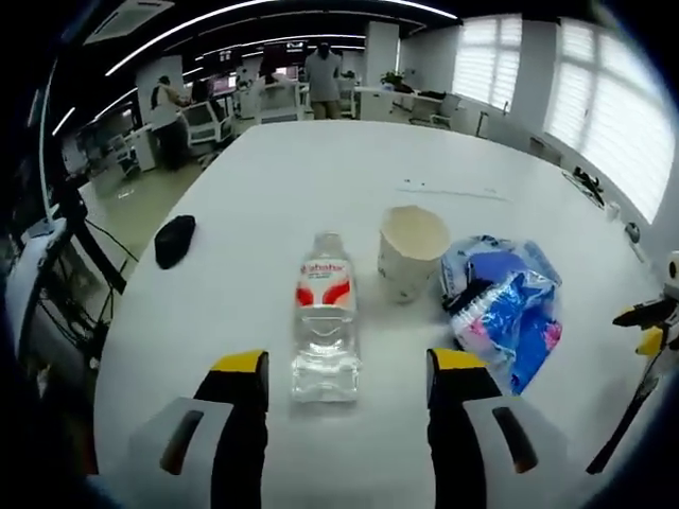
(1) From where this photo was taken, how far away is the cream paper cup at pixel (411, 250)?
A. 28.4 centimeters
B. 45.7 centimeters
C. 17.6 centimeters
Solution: C
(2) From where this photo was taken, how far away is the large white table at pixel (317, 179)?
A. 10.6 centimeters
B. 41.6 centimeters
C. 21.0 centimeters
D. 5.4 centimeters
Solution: B
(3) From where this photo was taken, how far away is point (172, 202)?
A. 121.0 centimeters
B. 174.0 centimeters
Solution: B
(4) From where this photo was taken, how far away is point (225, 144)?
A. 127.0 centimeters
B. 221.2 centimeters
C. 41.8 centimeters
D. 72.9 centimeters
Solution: B
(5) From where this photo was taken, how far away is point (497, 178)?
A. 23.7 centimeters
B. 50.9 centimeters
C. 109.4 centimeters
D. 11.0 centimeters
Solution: B
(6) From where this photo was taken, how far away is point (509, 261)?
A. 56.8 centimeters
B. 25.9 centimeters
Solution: B
